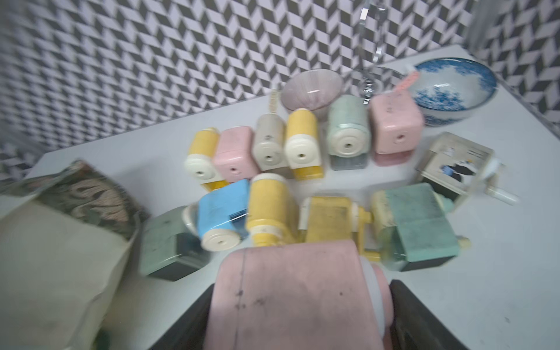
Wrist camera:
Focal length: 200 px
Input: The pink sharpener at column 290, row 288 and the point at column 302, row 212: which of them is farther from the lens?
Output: point at column 302, row 212
